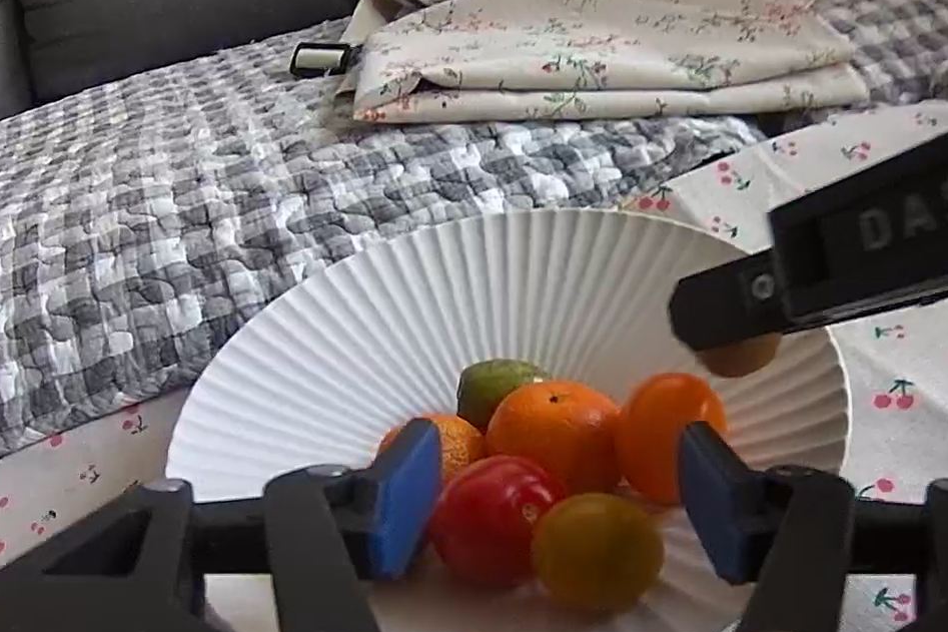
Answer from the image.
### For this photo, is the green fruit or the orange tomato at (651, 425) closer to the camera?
the orange tomato

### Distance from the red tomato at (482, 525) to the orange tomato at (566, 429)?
around 0.042 metres

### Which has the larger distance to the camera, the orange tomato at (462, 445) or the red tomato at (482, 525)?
the orange tomato

